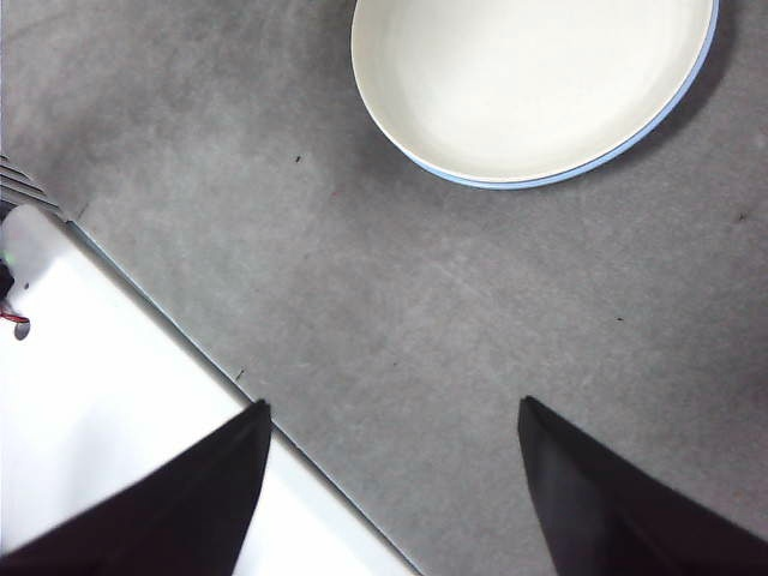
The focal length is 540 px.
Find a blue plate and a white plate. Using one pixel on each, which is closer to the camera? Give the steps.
Blue plate: pixel (672, 106), depth: about 27.4 cm
White plate: pixel (527, 78), depth: about 32.9 cm
Depths: 27.4 < 32.9
Answer: blue plate
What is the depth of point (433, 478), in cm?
31.0
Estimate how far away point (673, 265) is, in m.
0.283
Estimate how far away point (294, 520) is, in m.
0.332
